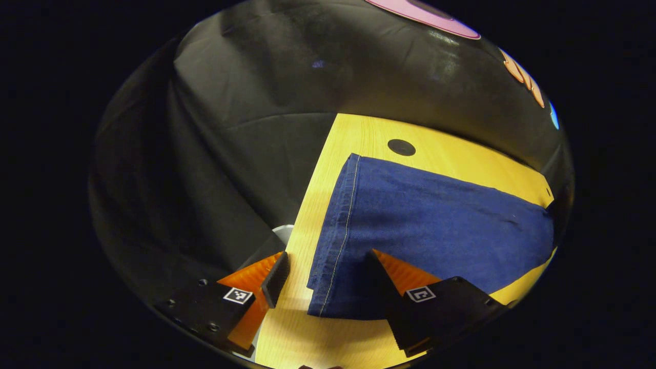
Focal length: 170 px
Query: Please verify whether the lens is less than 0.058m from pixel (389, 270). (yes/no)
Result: no
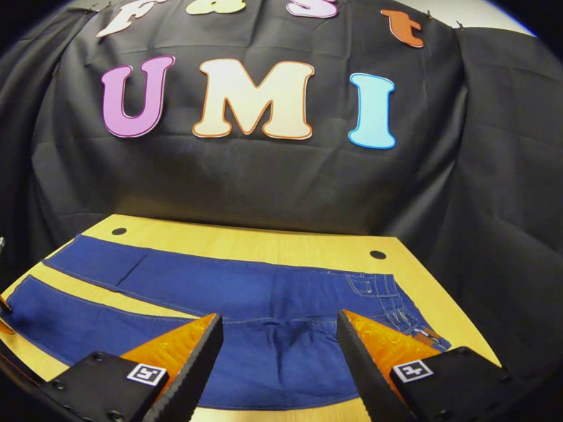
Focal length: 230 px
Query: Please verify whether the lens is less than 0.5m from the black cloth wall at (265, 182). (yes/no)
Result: no
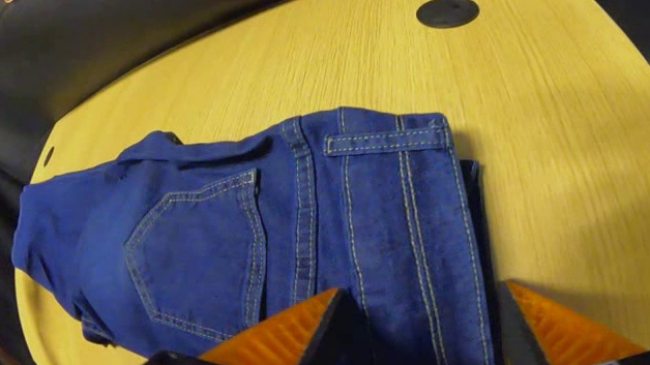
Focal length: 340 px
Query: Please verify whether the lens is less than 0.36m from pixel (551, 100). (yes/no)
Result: yes
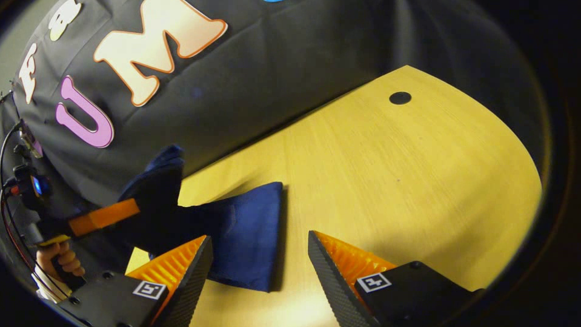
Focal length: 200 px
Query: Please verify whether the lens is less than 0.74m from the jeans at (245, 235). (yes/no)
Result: yes
